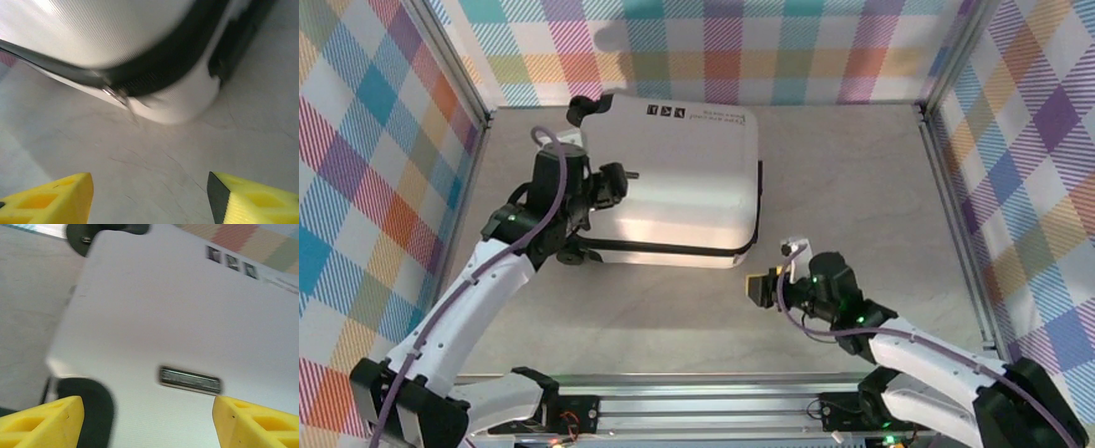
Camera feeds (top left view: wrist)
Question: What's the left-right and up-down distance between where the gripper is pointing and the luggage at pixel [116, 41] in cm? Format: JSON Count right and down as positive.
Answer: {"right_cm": -1.6, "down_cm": -6.4}

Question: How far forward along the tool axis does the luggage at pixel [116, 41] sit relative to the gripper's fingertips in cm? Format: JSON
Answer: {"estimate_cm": 2.7}

